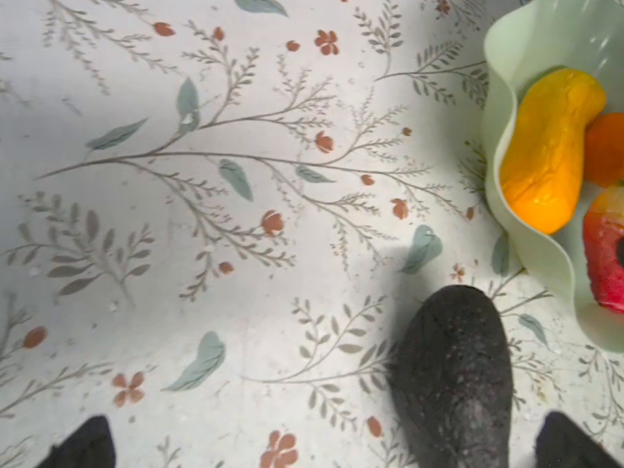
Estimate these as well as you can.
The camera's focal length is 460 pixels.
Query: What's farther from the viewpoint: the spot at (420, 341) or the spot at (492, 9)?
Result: spot at (492, 9)
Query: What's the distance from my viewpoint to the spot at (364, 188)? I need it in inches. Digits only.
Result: 9.9
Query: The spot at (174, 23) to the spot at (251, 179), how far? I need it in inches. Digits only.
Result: 3.3
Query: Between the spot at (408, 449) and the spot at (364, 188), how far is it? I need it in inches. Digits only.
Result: 4.9
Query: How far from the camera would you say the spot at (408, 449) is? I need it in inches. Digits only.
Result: 9.3
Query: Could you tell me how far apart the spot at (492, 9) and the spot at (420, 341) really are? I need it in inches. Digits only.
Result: 9.9
